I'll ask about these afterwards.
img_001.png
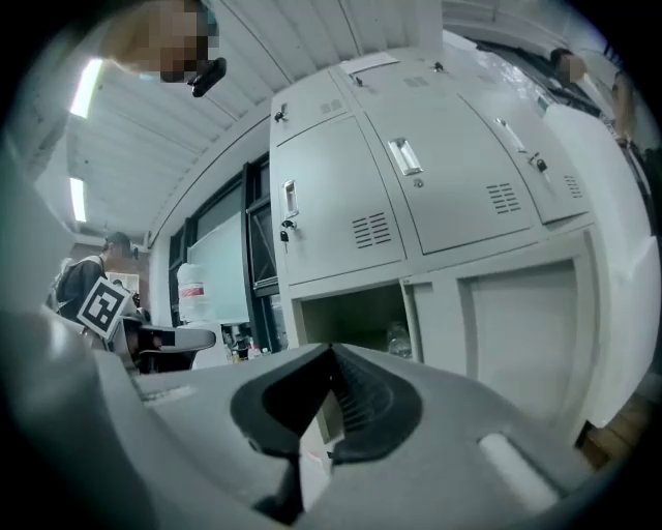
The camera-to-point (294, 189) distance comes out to 38.1 cm.
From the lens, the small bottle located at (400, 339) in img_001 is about 37.2 cm away.
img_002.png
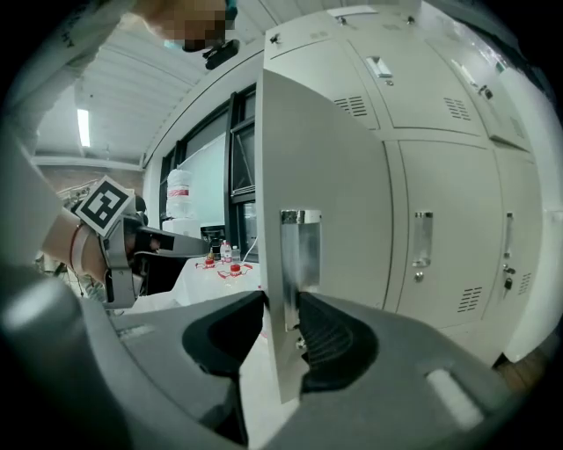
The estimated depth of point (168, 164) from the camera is 251.9 cm.
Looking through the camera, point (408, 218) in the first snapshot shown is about 27.5 cm away.
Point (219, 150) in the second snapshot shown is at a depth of 157.2 cm.
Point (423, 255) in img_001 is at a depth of 26.0 cm.
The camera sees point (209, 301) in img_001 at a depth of 109.7 cm.
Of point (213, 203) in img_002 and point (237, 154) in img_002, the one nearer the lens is point (237, 154) in img_002.
